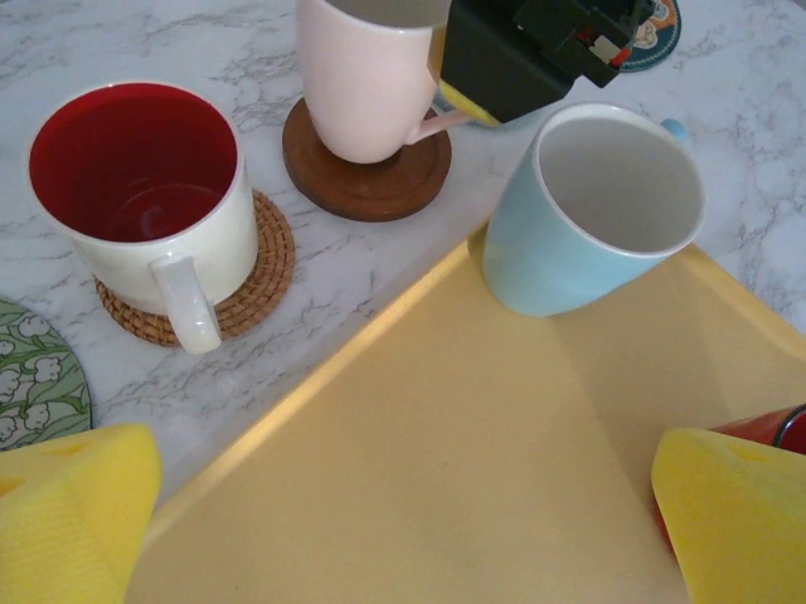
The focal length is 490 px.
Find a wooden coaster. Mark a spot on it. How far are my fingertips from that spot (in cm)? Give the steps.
Where the fingertips would meet: at (406, 453), depth ~ 9.5 cm
Wooden coaster: at (367, 188), depth ~ 30.6 cm
Forward = object depth - fingertip depth = 30.6 - 9.5 = 21.1 cm
Right of the fingertips ~ -2.2 cm
Down from the fingertips ~ -9.9 cm
Total distance = sqrt(forward**2 + right**2 + down**2) = sqrt(21.1**2 + (-2.2)**2 + (-9.9)**2) = 23.4 cm
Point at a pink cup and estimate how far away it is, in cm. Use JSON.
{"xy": [363, 76], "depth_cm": 22.7}
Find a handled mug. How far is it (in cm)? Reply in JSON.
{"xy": [140, 189], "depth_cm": 26.5}
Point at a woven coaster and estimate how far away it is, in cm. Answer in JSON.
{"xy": [258, 269], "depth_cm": 27.6}
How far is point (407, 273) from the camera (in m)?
0.299
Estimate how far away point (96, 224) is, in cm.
24.7
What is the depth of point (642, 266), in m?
0.210
